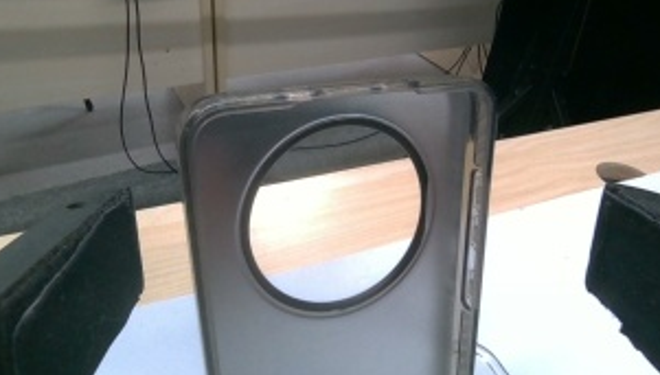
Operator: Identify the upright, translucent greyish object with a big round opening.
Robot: It is a phone case with a large circular camera cutout.
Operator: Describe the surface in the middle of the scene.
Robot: It is a light wood-toned surface with a white area on it.
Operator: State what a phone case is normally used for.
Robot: It is used to protect a phone from scratches and drops.
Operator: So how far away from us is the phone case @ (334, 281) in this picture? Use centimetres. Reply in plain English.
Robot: From the viewpoint of this photo, the phone case @ (334, 281) is 27 cm away.
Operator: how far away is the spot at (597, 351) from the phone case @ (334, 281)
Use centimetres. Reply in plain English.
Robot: Between the phone case @ (334, 281) and the spot at (597, 351), the distance is 14 cm.
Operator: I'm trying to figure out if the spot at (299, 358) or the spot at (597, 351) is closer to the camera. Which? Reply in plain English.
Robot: For the spot at (299, 358) versus the spot at (597, 351), closer to the camera is the spot at (299, 358).
